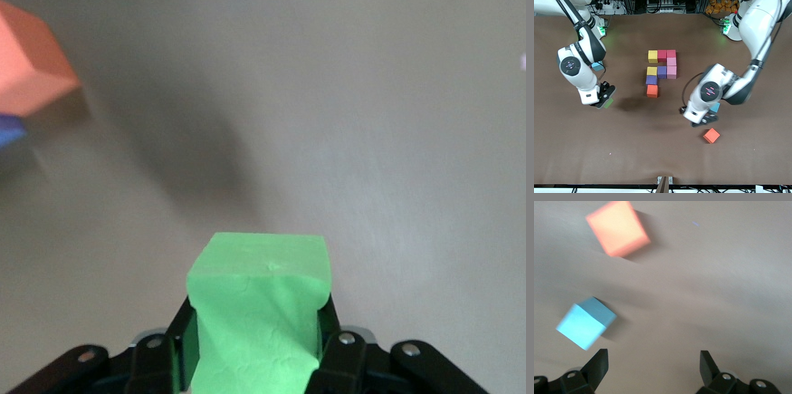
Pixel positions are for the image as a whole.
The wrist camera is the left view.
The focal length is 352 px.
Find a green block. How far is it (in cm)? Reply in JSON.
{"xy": [258, 307], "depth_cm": 13.5}
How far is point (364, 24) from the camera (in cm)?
30.9
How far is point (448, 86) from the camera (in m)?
0.317
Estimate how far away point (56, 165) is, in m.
0.320
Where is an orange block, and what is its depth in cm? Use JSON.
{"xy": [23, 59], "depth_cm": 25.3}
